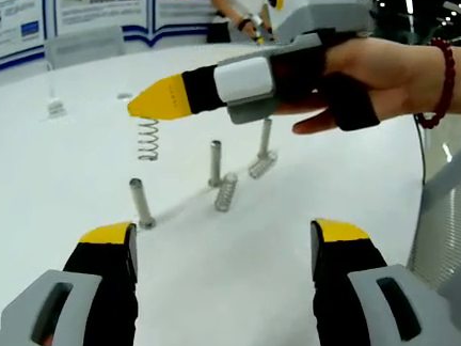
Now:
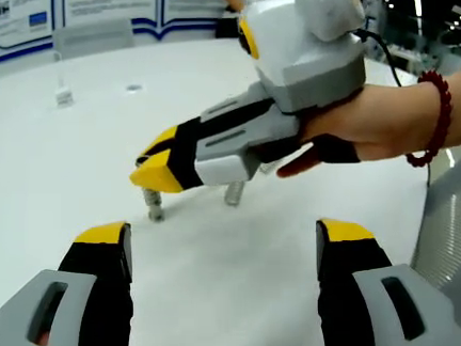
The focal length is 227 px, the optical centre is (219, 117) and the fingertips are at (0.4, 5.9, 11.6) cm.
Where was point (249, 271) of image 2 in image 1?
[244, 275]
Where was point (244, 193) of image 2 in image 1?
[234, 198]
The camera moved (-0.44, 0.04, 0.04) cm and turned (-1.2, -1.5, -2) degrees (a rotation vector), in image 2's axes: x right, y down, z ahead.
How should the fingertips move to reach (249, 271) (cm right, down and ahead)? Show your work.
In image 1: (244, 275)
Lens distortion: too large to triangulate
Estimated depth ≈ 15.7 cm
Right of the camera ≈ 2.5 cm
Down from the camera ≈ 12.9 cm
Offset = (right, down, depth) − fingertips = (2.5, 12.9, 15.7) − (0.4, 5.9, 11.6) = (2.1, 7.0, 4.1) cm
Would closing now pinch that exact spot? no
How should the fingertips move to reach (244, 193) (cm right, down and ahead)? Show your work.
In image 1: (234, 198)
Lens distortion: small
Corrected for the turn = (234, 198) rotated by (1.2, 1.5, 2) degrees = (237, 193)
Parallax in x = 237 − 244 = -7 px, too small to triangulate
Estimated depth ≈ 24.3 cm
Right of the camera ≈ 2.8 cm
Down from the camera ≈ 8.5 cm
Offset = (right, down, depth) − fingertips = (2.8, 8.5, 24.3) − (0.4, 5.9, 11.6) = (2.4, 2.6, 12.7) cm
Would closing now pinch that exact spot? no
